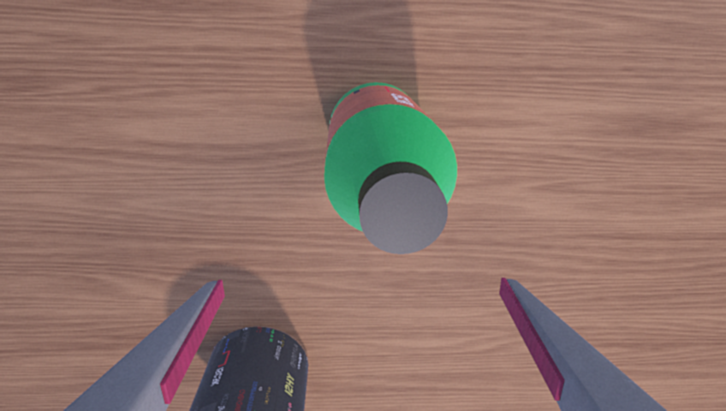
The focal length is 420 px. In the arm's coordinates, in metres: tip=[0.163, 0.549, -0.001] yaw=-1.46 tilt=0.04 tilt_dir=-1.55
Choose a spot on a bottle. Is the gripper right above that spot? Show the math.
Bottle: pixel (389, 169)
Spot straight below the gripper: (356, 216)
Error right in the picture ≈ 0.010 m
Error up in the picture ≈ 0.026 m
Picture right, in the arm's axes = (cos(yaw), sin(yaw)) = (cos(-1.46), sin(-1.46)) = (0.111, -0.994)
Picture up, in the arm's axes = (-sin(yaw), cos(yaw)) = (0.994, 0.111)
Move = error right × picture right + error up × picture up = 0.010 × (0.111, -0.994) + 0.026 × (0.994, 0.111) = (0.027, -0.007) m
Target = tip + move = (0.163, 0.549) + (0.027, -0.007) = (0.190, 0.542) m
Length of the move = √(0.027² + (-0.007)²) = 0.028 m
Lined up (within 0.02 m)? 0.028 ≥ 0.02, so no
